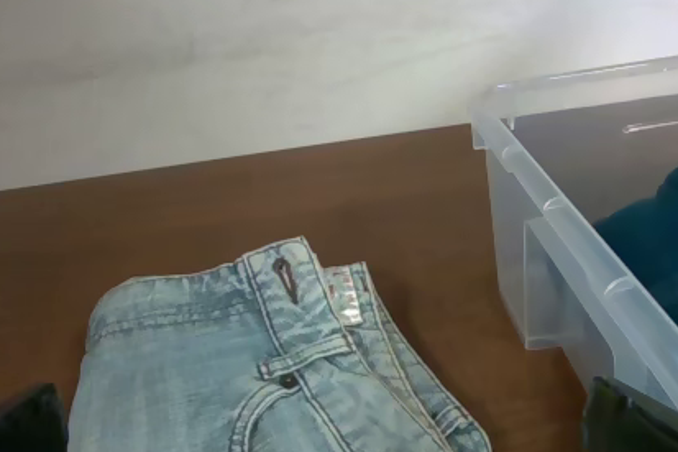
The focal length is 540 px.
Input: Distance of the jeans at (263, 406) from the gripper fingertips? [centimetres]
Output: 18.1 cm
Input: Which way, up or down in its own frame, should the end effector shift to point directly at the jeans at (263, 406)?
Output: down
